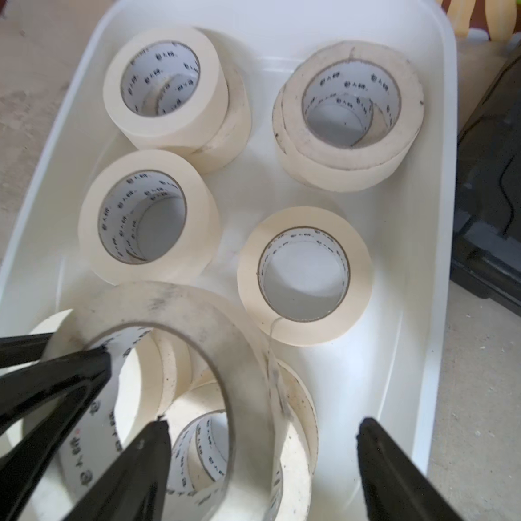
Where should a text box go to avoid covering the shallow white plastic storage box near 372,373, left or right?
left
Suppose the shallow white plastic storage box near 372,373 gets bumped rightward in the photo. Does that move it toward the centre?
no
